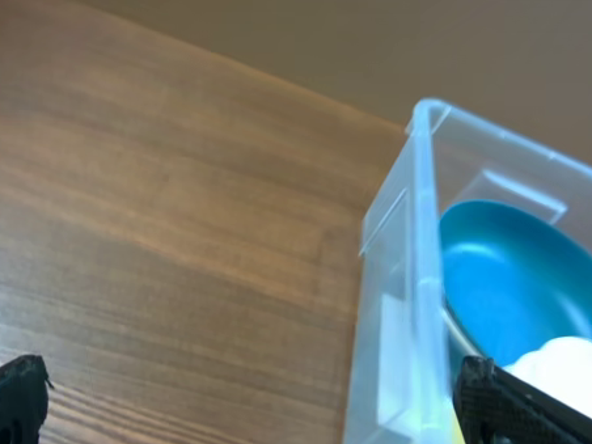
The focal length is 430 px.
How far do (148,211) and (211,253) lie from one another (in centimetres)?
6.8

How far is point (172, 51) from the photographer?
0.564 meters

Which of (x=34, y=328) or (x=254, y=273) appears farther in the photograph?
(x=254, y=273)

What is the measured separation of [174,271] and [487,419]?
28.2 centimetres

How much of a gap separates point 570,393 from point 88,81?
1.631ft

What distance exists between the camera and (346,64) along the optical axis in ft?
2.005

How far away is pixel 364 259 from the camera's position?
414mm

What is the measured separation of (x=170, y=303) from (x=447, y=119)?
0.944ft

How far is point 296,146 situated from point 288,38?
18.1 cm

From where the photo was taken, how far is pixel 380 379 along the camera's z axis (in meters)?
0.335

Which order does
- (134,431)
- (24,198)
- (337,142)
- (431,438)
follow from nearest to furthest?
1. (431,438)
2. (134,431)
3. (24,198)
4. (337,142)

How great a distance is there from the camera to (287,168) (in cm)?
47.9

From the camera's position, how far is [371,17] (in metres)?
0.568

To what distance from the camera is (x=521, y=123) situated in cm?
65.3

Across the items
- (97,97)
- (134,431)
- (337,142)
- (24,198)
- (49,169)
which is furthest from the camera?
(337,142)

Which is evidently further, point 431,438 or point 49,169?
point 49,169

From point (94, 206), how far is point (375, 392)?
0.891 feet

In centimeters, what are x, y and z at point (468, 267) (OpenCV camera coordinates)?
(16.1, 4.3, 41.8)

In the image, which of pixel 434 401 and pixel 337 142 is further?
pixel 337 142

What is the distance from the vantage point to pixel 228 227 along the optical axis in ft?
1.267

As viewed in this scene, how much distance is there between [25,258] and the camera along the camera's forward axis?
0.293 m

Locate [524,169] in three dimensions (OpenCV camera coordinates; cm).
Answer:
(21.3, -4.9, 42.0)

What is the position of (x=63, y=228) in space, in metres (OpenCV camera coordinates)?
(-0.185, 0.005, 0.321)
